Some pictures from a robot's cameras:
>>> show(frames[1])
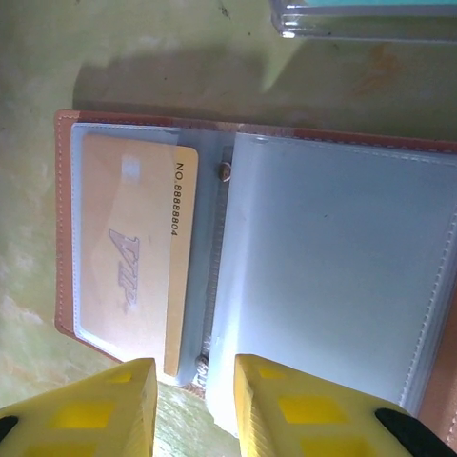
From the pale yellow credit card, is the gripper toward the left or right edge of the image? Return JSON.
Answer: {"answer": "right"}
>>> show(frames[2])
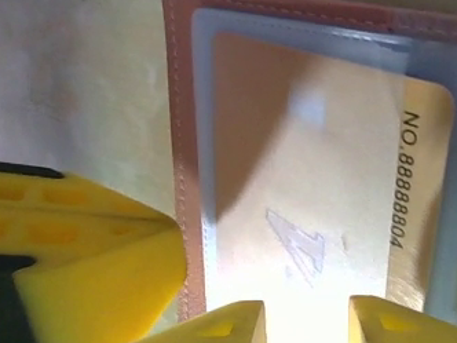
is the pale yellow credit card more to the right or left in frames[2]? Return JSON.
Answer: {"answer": "right"}
